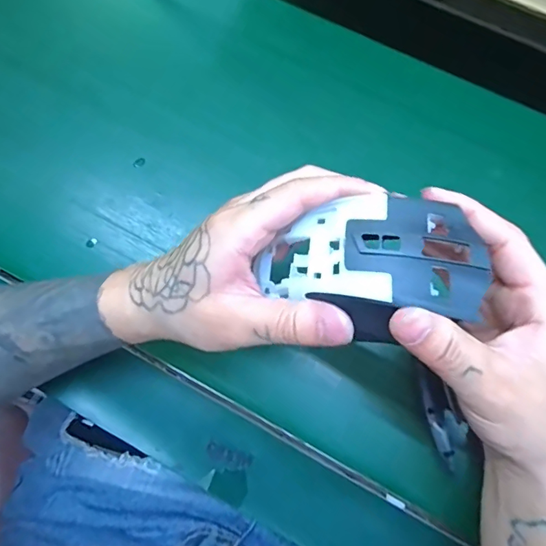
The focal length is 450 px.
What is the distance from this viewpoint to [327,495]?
0.334 meters

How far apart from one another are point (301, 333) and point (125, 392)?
182 millimetres

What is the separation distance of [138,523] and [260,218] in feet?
1.137

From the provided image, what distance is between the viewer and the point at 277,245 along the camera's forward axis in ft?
0.830

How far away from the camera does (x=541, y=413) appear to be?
21.0 centimetres

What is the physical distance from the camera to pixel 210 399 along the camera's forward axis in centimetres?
33.8

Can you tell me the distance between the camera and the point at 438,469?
331 mm

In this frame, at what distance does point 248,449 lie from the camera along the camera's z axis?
0.333 meters

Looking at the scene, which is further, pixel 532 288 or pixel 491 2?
pixel 491 2

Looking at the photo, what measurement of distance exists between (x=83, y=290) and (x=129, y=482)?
0.258m

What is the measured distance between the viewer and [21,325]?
26.5 cm

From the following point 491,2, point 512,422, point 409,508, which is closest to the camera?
point 512,422

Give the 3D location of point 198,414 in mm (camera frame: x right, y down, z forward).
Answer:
(-52, 94, 335)

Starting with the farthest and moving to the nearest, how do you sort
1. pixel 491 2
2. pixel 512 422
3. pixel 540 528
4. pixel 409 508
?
pixel 491 2, pixel 409 508, pixel 540 528, pixel 512 422

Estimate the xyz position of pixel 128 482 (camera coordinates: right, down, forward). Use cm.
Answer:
(-13.1, 18.2, 44.7)

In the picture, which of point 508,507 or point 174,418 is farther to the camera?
point 174,418

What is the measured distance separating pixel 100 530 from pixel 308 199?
368mm

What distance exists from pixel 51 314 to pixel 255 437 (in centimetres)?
16.1

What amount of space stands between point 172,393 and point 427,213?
22.1 cm

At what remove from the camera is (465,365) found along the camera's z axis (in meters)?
0.199

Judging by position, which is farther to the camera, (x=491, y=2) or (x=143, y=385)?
(x=491, y=2)

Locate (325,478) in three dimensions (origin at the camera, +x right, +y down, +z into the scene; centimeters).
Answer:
(3.5, 13.4, 33.5)

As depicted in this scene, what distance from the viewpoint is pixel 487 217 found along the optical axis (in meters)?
0.219
